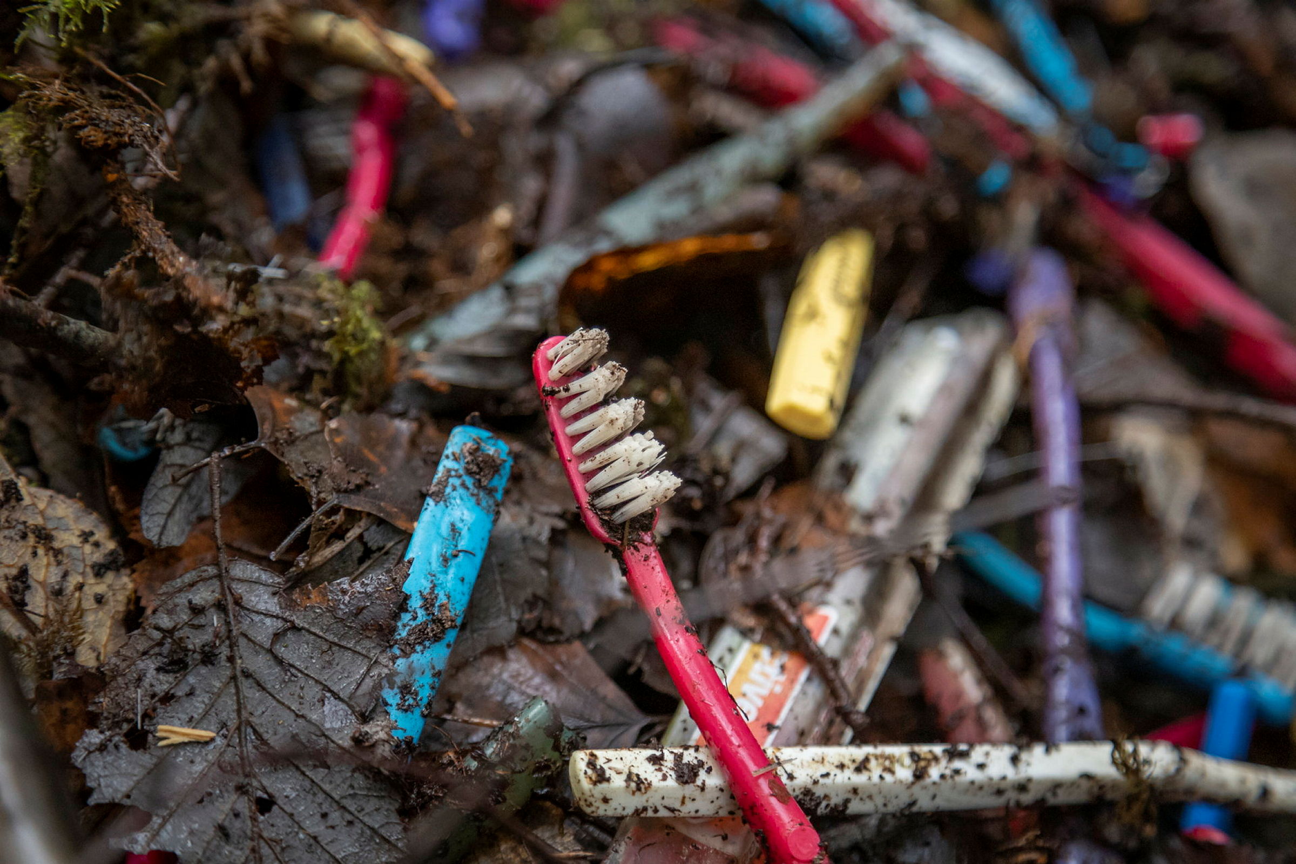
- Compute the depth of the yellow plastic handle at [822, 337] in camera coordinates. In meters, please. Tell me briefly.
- Around 0.164 m.
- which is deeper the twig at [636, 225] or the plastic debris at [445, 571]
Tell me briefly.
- The twig, by depth.
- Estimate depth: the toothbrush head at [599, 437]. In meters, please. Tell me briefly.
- The camera is 0.128 m from the toothbrush head at [599, 437].
